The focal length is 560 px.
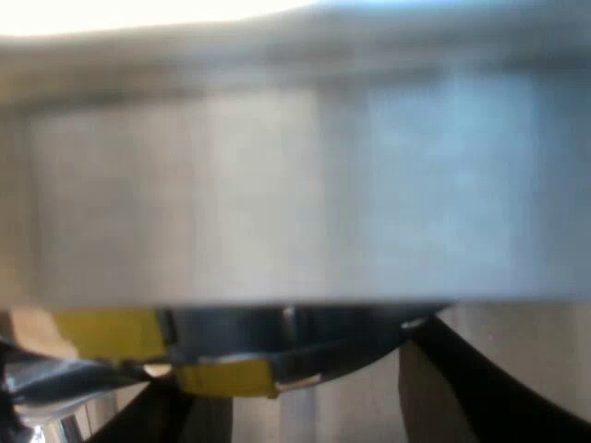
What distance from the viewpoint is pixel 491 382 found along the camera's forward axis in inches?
3.37
